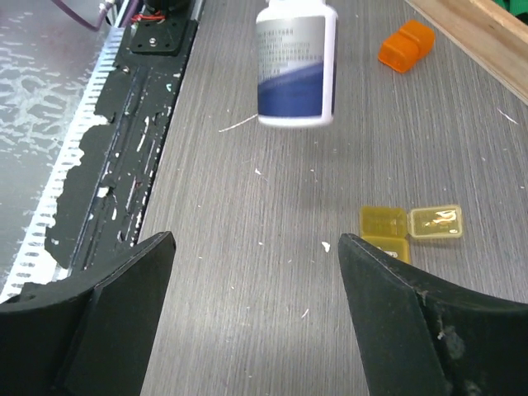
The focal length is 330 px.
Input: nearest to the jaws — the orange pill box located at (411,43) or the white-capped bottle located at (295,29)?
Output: Closer one's the white-capped bottle.
